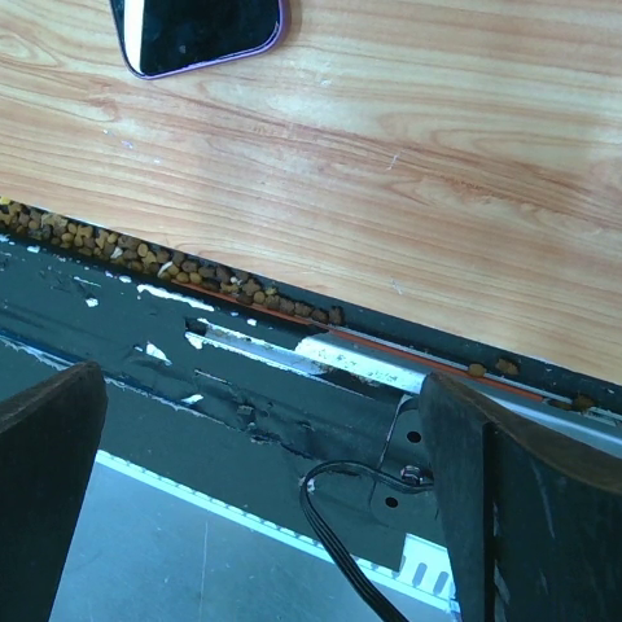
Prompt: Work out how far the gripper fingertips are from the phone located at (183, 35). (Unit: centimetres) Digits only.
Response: 14.1

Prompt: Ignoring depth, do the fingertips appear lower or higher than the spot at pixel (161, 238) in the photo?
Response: lower

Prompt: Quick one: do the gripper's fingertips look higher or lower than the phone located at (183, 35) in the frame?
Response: lower

